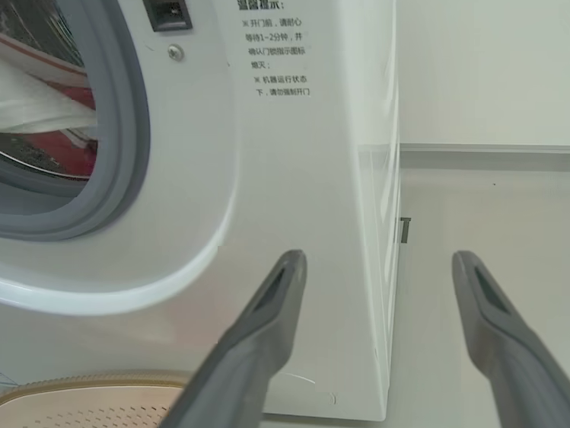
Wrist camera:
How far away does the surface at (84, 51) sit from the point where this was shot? Its depth is about 22.0 centimeters.
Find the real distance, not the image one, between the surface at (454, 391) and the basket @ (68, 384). I'd say 42.8 centimeters.
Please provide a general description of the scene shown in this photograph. A white front-loading washing machine with its round opening exposed stands beside a pale wall, and red and white fabric is visible inside the drum. A beige perforated container sits in front of the machine at the lower left. Two grey gripper fingers extend into the view from the bottom.
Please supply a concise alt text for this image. Gripper facing an open front-loading washing machine
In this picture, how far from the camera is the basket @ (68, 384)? I'd estimate 41.1 centimeters.
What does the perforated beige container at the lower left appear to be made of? It appears to be made of plastic.
